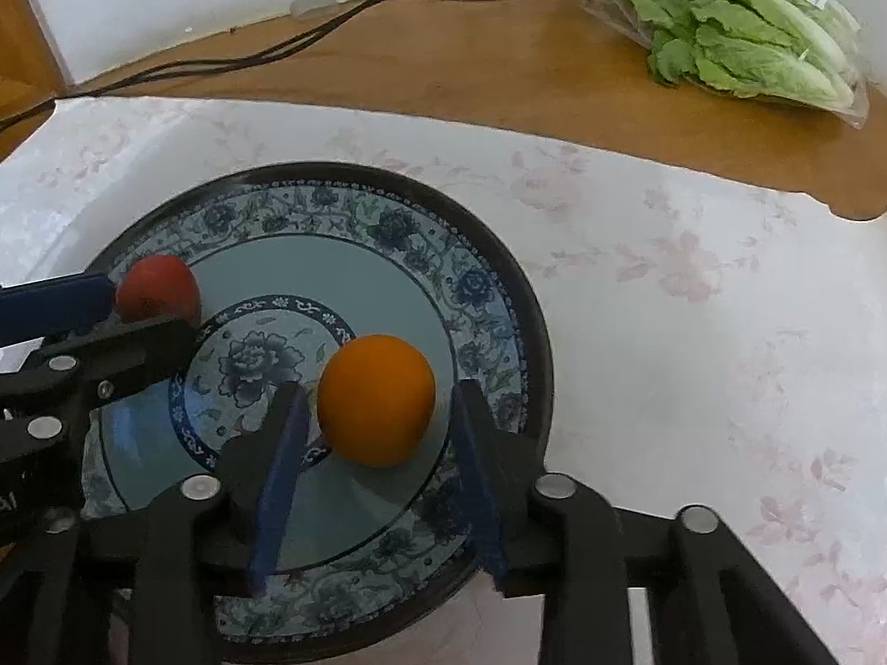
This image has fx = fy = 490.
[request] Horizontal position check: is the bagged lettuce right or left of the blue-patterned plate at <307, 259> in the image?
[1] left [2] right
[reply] [2]
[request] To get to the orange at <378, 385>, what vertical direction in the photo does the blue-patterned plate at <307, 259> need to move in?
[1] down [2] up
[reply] [1]
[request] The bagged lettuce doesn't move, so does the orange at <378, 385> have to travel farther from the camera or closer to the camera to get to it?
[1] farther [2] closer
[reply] [1]
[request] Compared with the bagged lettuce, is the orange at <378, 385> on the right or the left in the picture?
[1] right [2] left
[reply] [2]
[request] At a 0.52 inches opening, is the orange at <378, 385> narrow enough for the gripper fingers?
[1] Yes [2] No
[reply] [2]
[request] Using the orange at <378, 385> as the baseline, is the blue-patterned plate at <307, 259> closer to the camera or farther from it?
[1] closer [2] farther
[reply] [2]
